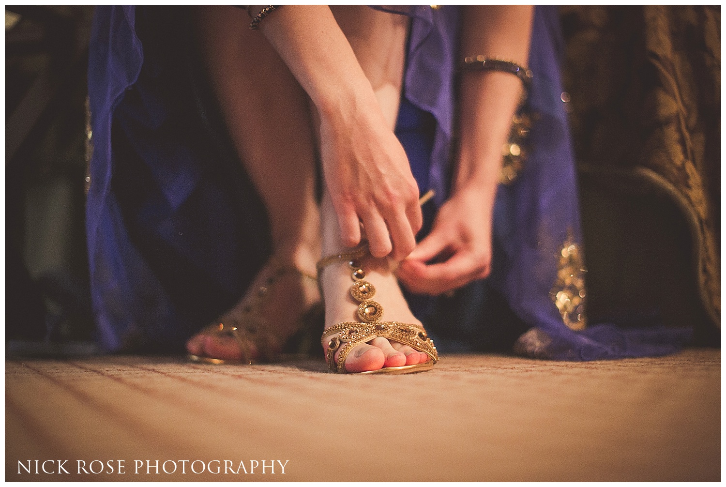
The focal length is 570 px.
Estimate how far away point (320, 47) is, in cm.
44.3
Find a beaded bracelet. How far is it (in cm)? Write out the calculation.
Location: (498, 67)
Opposite edges: (464, 59), (531, 75)
Span in pixels = sqrt((531 - 464)^2 + (75 - 59)^2) = 69 px
Physical span: about 6.9 cm
Distance = focal length * physical span / span in pixels = 570 * 6.9 / 69 = 57.0 cm
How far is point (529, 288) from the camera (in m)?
0.563
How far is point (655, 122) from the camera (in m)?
0.589
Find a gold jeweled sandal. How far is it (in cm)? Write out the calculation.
Location: (255, 324)
Opposite edges: (202, 362), (310, 275)
Span in pixels = sqrt((310 - 202)^2 + (362 - 275)^2) = 139 px
Physical span: about 12.2 cm
Distance = focal length * physical span / span in pixels = 570 * 12.2 / 139 = 50.0 cm
